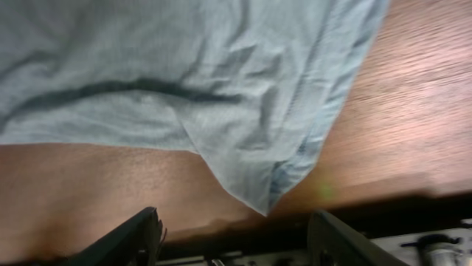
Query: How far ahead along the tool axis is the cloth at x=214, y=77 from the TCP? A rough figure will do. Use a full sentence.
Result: To be level with the cloth at x=214, y=77, the gripper must still advance 10 cm.
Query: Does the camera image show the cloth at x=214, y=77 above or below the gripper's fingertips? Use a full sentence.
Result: The cloth at x=214, y=77 appears above the gripper's fingertips in the camera image.
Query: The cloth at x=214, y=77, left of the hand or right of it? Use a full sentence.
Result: Relative to my fingers, the cloth at x=214, y=77 is on my left.
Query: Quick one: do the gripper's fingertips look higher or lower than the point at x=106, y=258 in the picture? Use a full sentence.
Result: In the picture, the gripper's fingertips appear higher than the point at x=106, y=258.
